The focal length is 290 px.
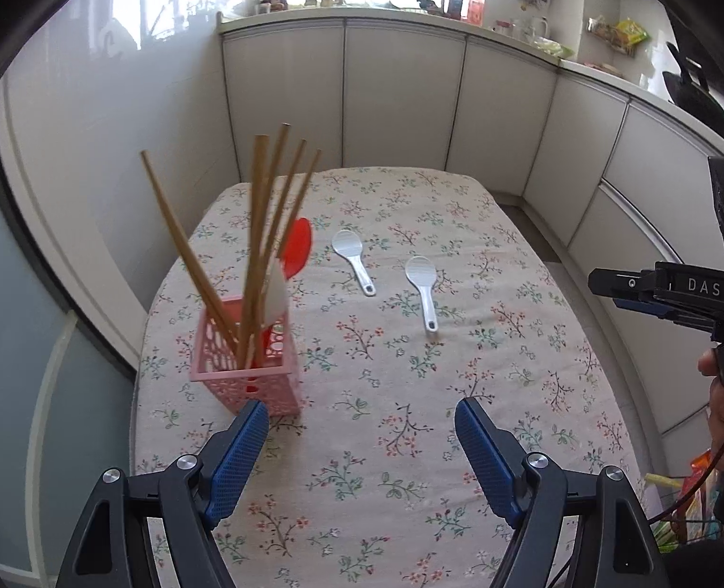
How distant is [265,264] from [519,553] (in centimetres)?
20.1

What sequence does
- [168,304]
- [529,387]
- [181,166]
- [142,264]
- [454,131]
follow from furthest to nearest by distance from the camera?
1. [454,131]
2. [181,166]
3. [142,264]
4. [168,304]
5. [529,387]

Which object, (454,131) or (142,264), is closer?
(142,264)

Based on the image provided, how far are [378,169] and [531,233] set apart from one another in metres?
0.84

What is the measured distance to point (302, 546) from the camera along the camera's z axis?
0.584ft

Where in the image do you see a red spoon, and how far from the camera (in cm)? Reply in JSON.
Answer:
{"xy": [297, 247], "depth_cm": 22.5}

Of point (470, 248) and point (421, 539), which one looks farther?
point (470, 248)

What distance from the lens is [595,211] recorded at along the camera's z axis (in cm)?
72.4

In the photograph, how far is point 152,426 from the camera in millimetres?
231

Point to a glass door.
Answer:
(24, 323)

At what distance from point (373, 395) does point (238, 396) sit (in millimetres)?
134

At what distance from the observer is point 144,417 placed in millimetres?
234

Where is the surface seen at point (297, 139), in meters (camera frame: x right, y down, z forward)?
(-0.230, -0.566, 0.943)

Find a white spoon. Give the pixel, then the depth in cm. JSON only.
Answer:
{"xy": [276, 294], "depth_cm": 20.5}

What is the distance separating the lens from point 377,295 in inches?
14.81

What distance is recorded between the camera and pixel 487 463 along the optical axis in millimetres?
74

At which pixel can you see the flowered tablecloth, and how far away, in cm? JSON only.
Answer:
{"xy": [409, 490], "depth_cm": 22.0}

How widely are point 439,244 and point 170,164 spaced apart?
2.030 feet

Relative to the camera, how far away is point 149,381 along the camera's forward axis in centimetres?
26.0

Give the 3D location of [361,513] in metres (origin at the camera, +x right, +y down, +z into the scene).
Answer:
(-0.001, 0.189, 0.204)

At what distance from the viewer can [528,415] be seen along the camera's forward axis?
0.27 m

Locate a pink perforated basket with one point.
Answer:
(247, 366)
